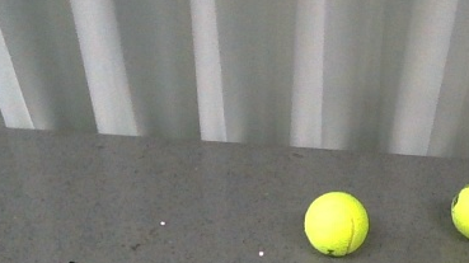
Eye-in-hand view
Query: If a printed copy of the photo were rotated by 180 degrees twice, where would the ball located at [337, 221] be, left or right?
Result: Right.
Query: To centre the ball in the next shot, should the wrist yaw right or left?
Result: Right.
